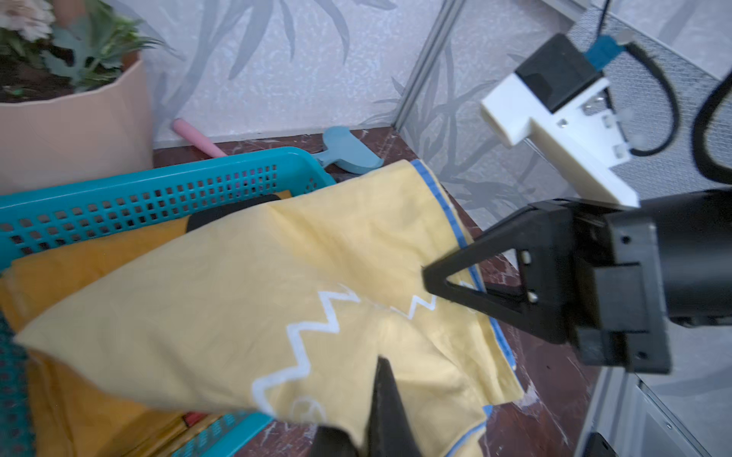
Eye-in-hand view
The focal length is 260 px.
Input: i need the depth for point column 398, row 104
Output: 76.0 centimetres
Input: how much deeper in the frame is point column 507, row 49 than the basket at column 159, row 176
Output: 27.8 centimetres
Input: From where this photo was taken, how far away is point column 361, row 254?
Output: 17.1 centimetres
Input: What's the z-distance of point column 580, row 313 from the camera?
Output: 13.2 centimetres
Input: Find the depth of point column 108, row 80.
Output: 23.6 centimetres
